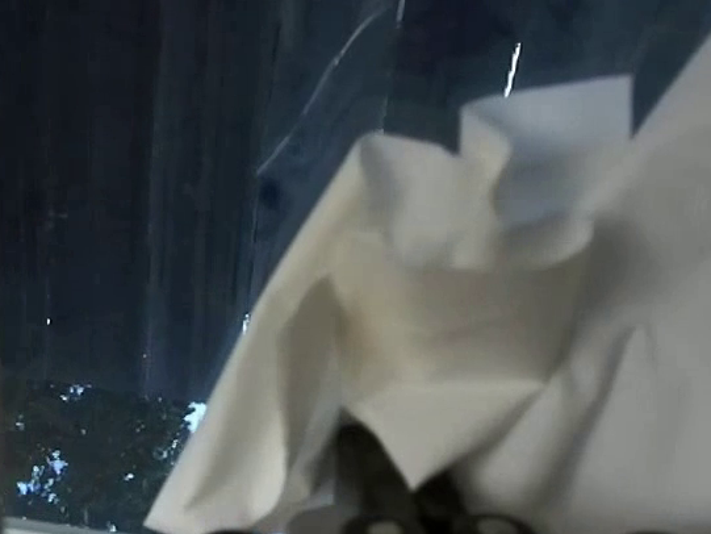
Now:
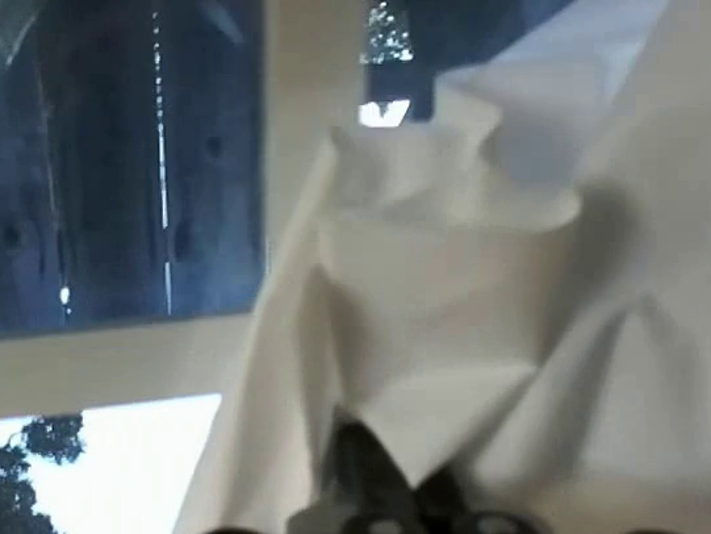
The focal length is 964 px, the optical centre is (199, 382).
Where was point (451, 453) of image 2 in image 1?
moved
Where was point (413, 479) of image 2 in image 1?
on the gripper
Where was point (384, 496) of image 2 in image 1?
on the gripper
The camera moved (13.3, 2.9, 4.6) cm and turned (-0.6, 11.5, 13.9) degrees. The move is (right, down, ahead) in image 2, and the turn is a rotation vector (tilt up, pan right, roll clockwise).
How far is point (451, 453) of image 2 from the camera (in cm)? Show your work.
Match in image 1: it moved, so can't triangulate
Depth by eye ≈ 15.5 cm
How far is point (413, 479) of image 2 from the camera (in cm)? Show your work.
Match in image 1: it moves with the camera, so can't triangulate
Depth by eye ≈ 14.9 cm
